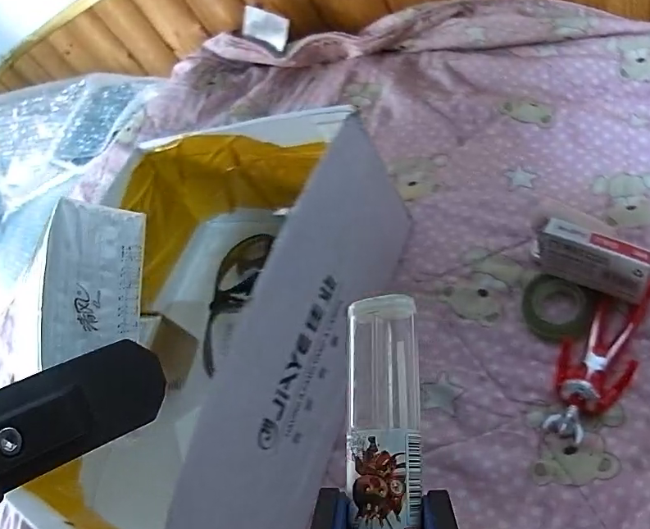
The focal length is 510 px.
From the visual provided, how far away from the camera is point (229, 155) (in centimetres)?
40.1

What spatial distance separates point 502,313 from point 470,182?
127mm

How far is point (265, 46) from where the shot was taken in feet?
1.907

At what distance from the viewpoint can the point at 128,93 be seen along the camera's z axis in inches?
28.99

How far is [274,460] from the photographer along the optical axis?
262 mm

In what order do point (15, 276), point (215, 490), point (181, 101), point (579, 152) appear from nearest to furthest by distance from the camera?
point (215, 490)
point (579, 152)
point (181, 101)
point (15, 276)

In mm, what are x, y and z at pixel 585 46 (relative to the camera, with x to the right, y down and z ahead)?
(230, -217, 398)

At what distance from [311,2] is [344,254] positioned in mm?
396

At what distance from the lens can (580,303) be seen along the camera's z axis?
29.2cm

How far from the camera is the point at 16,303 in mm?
606

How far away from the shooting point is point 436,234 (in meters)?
0.381

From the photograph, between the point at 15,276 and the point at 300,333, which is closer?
the point at 300,333

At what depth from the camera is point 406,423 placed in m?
0.117

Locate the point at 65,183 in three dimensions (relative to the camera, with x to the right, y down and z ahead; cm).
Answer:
(-47.0, -16.8, 83.4)

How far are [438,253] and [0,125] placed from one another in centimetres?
87.9

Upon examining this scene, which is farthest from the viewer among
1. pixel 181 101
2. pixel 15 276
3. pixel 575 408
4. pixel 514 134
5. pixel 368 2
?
pixel 15 276

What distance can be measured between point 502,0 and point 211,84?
379mm

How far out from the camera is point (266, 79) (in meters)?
0.617

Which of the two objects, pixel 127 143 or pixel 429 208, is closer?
pixel 429 208

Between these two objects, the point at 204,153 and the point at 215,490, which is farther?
the point at 204,153

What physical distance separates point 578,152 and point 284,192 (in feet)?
0.794

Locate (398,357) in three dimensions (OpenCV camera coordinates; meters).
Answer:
(0.019, 0.023, 0.125)

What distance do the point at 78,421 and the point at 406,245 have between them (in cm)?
32.2
